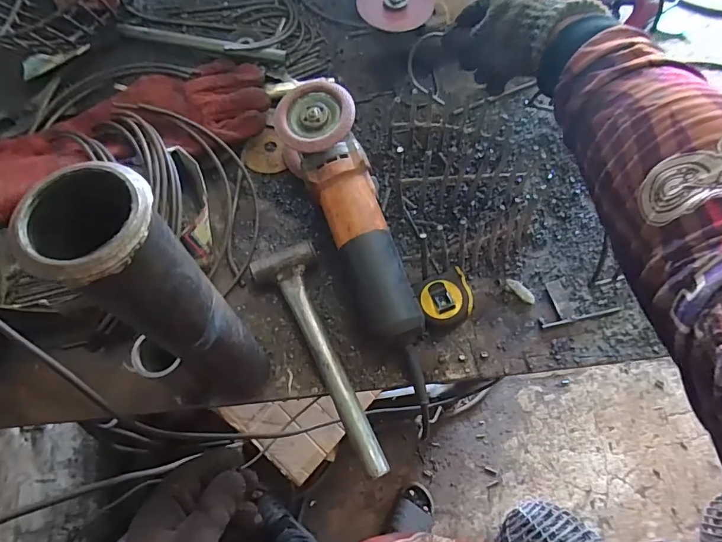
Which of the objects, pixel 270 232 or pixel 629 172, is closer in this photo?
pixel 629 172

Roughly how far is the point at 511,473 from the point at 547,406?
0.22m

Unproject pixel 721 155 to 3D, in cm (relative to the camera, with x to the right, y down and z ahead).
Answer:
(19.1, -6.1, 23.5)

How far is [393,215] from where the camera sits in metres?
0.52

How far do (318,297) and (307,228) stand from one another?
0.286 ft

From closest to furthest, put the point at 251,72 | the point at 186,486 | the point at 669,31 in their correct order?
the point at 186,486
the point at 251,72
the point at 669,31

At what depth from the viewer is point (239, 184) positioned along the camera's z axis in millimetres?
527

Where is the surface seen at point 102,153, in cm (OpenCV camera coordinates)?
(-26.6, -12.1, 45.5)

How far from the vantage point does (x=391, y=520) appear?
1.18 m

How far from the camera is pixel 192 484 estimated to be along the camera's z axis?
36.4 cm

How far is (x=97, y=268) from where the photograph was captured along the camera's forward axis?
172 millimetres

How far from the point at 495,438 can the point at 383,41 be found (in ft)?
3.56

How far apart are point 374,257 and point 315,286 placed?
8.5 centimetres

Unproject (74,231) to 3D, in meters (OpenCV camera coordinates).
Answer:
(-0.126, -0.017, 0.195)

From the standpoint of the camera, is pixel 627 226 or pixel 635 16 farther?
pixel 635 16

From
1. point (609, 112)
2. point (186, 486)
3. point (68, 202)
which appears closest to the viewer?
point (68, 202)

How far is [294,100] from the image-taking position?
46.2 cm

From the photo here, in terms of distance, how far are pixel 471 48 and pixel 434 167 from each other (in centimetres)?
14.0

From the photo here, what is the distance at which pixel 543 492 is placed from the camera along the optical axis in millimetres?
1198

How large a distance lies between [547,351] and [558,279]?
8.2 cm

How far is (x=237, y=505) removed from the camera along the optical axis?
0.35 meters

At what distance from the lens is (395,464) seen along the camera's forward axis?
1219 millimetres
